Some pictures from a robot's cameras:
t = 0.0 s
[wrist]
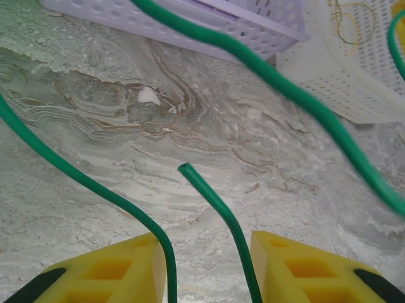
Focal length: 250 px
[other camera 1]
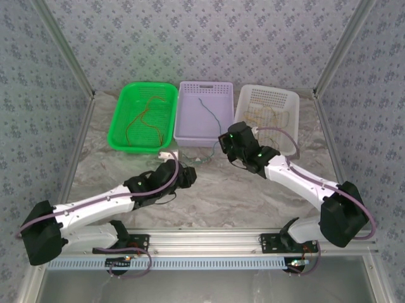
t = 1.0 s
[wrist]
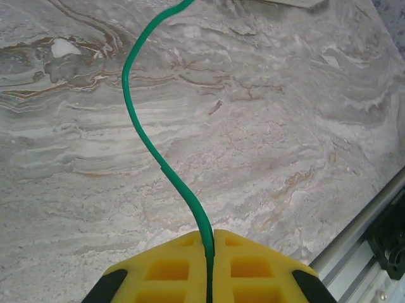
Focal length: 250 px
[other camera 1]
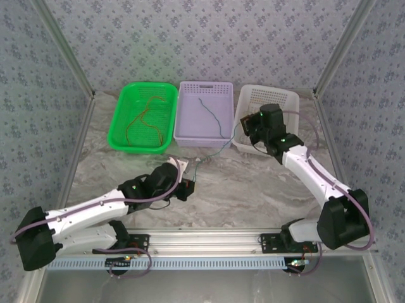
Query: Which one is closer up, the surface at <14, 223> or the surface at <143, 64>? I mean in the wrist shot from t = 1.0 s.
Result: The nearer one is the surface at <14, 223>.
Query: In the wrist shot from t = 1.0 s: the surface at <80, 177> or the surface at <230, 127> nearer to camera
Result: the surface at <80, 177>
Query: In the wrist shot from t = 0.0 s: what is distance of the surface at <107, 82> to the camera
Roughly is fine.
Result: Roughly 223 mm.
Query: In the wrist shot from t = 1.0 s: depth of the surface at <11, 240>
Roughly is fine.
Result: It's roughly 165 mm from the lens.
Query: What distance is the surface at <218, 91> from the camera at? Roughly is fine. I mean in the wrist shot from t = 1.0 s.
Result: Roughly 271 mm from the viewpoint.
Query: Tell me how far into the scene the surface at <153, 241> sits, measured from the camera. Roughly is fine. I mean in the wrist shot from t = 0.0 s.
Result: It's about 80 mm away.
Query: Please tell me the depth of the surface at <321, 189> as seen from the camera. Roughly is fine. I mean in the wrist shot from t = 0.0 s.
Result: Estimated at 335 mm.
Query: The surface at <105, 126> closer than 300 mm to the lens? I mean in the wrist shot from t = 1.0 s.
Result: Yep
